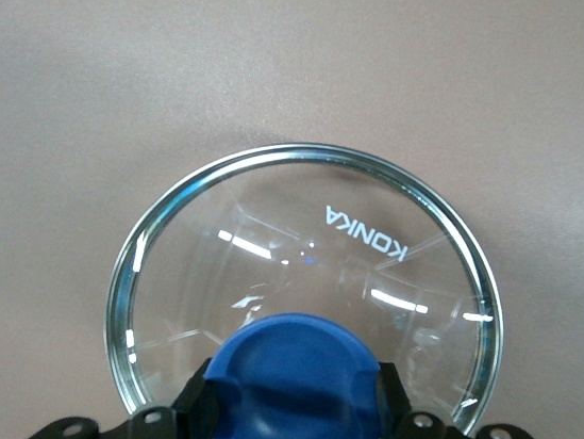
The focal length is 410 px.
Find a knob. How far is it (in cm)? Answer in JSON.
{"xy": [294, 396], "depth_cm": 13.4}
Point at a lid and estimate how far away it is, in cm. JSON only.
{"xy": [300, 250], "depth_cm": 20.4}
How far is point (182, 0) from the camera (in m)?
0.211
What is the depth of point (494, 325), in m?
0.173
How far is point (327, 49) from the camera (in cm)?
21.2
